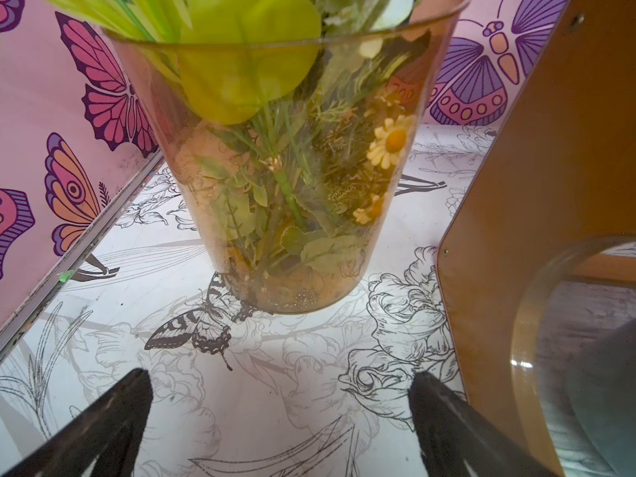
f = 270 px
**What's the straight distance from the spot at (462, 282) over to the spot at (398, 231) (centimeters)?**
Estimated: 8.2 centimeters.

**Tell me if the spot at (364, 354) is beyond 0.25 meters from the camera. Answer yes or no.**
No.

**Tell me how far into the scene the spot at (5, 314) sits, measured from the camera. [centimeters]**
It's 22.1 centimeters away.

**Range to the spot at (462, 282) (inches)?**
Depth: 7.4 inches.

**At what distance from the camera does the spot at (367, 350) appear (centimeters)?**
Depth: 18.7 centimeters.

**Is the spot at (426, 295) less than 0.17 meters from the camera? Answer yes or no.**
No.

